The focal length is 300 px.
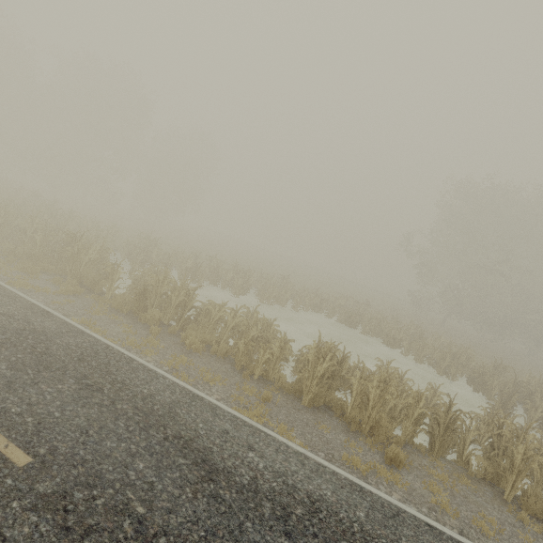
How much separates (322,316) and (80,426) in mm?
20265

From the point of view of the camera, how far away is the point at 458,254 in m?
30.5

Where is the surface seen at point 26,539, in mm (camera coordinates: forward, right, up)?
(3657, -2868, -3147)

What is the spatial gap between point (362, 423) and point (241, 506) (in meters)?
4.68

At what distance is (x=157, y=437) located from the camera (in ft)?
19.0

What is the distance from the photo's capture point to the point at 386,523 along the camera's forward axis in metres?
5.59

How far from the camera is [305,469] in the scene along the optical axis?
6.29 m

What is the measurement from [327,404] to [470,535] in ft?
13.9

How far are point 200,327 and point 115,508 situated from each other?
302 inches

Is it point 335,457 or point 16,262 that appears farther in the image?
point 16,262

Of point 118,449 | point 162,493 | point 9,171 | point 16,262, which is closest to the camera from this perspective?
point 162,493

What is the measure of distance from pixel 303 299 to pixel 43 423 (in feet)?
65.4

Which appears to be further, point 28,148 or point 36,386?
point 28,148

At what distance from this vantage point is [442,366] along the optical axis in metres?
17.6

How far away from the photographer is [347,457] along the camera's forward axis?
7186mm

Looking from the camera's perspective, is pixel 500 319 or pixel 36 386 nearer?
pixel 36 386

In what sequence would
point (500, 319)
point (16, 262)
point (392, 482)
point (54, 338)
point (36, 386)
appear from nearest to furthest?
point (36, 386), point (392, 482), point (54, 338), point (16, 262), point (500, 319)

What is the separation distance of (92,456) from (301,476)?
3.79 meters

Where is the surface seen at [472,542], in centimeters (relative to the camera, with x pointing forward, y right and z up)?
(587, 389, -525)

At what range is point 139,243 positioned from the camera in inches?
795
